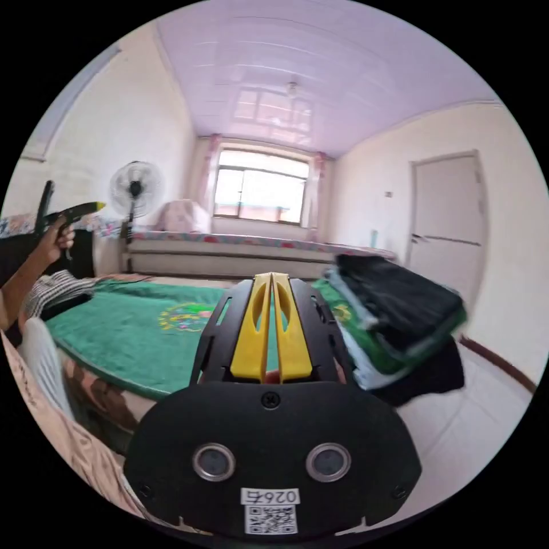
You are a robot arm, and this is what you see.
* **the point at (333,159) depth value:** 4.24 metres
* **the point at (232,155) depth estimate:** 3.84 metres
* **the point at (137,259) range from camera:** 1.68 metres
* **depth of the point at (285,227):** 4.60 metres
